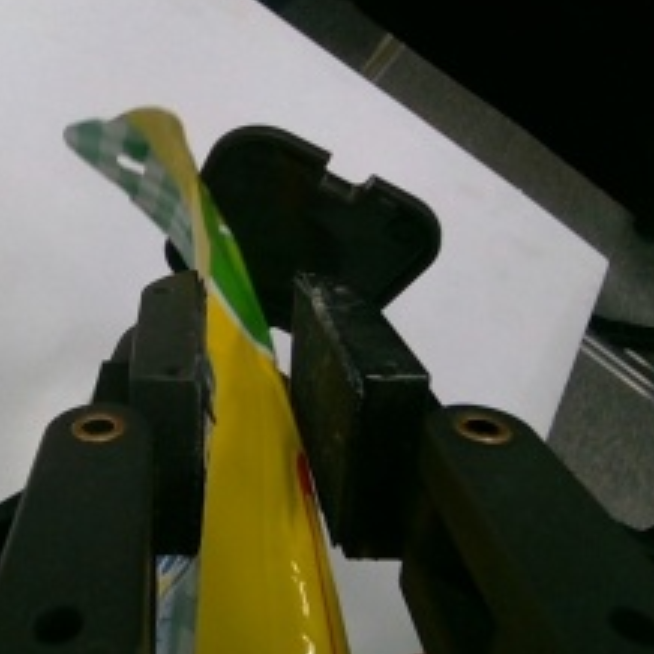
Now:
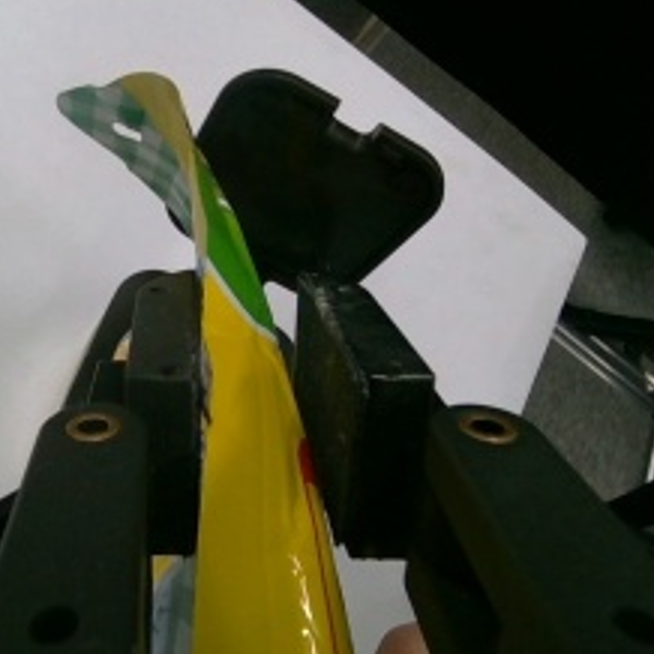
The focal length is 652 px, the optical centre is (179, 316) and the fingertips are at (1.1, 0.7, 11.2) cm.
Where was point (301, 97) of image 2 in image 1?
[292, 152]
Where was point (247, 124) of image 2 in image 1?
[241, 177]
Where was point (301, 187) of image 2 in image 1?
[297, 237]
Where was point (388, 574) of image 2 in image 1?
[388, 590]
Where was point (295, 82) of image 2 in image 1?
[286, 139]
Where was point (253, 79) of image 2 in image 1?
[243, 136]
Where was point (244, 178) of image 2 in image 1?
[240, 223]
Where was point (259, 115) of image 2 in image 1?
[252, 169]
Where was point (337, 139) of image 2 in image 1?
[330, 191]
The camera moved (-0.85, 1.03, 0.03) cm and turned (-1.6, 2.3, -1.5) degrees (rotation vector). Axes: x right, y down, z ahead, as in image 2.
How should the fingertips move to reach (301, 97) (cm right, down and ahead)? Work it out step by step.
Same point in image 1: (292, 152)
Lens distortion: small
Without the rotation = (292, 152) rotated by (1.6, -2.3, 1.5) degrees = (270, 136)
Disparity in y = 136 - 97 = 39 px
Pixels from centre = 136 - 316 = -180 px
Depth = (focal length * move down - pixels from centre * move ahead) / disparity = (652 * 1.03 - (-180) * 0.03) / 39 = (671.56 - (-5.4)) / 39 = 676.96 / 39 = 17.4 cm
Right of the camera = (x - centre x) * depth / focal length = (301 - 179) * 17.4 / 652 = 3.3 cm
Down from the camera = (y - centre y) * depth / focal length = (97 - 316) * 17.4 / 652 = -5.8 cm
From the fingertips = (right, down, depth) - fingertips = (3.3, -5.8, 17.4) - (1.1, 0.7, 11.2) = (2.2, -6.5, 6.2) cm
Between the fingers? no
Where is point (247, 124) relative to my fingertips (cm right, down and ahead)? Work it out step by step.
Same point in image 1: (241, 177)
Lens distortion: small
Without the rotation = (241, 177) rotated by (1.6, -2.3, 1.5) degrees = (219, 160)
Disparity in y = 160 - 124 = 36 px
Pixels from centre = 160 - 316 = -156 px
Depth = (focal length * move down - pixels from centre * move ahead) / disparity = (652 * 1.03 - (-156) * 0.03) / 36 = (671.56 - (-4.68)) / 36 = 676.24 / 36 = 18.8 cm
Right of the camera = (x - centre x) * depth / focal length = (247 - 179) * 18.8 / 652 = 2.0 cm
Down from the camera = (y - centre y) * depth / focal length = (124 - 316) * 18.8 / 652 = -5.5 cm
From the fingertips = (right, down, depth) - fingertips = (2.0, -5.5, 18.8) - (1.1, 0.7, 11.2) = (0.9, -6.2, 7.6) cm
Between the fingers? no
